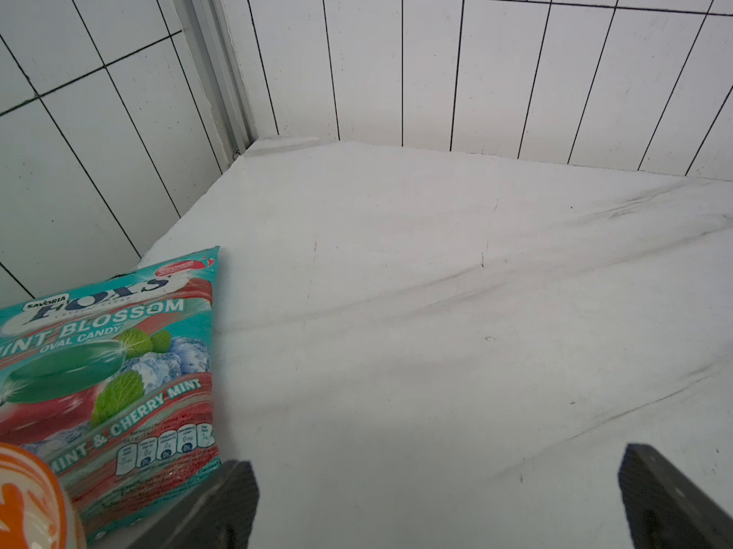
camera to point (272, 123) distance pls
(Unit: inches) Roughly is fine.
17 inches

depth check: point (239, 219) vs point (170, 303), which is farther
point (239, 219)

Can you measure point (272, 123) to point (156, 350), in inches? Roughly is fine.
12 inches

Has point (101, 271) got more than 32 inches of space between it and the camera? (Y/N)
N

